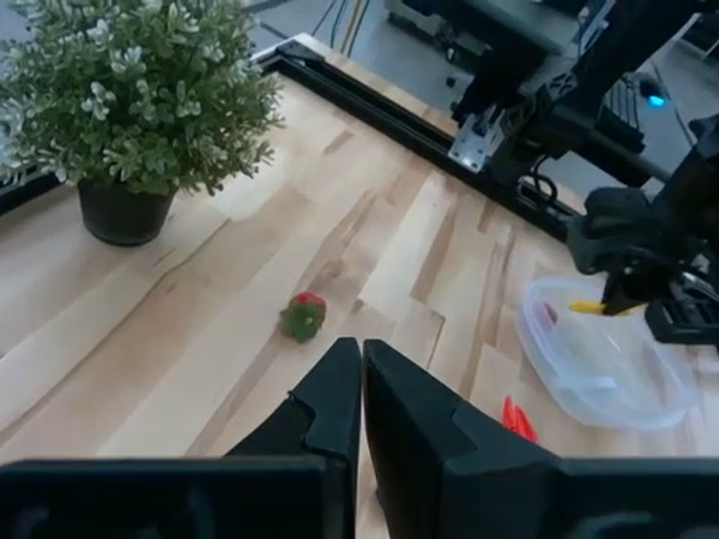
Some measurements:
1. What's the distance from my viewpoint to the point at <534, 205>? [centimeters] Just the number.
72.0
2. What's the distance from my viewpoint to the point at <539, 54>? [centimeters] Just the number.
95.8
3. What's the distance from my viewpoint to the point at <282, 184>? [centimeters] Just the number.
53.9
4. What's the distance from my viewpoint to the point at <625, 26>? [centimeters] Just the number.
54.8
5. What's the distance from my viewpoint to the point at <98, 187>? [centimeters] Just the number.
33.2
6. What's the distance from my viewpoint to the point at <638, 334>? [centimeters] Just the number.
62.2
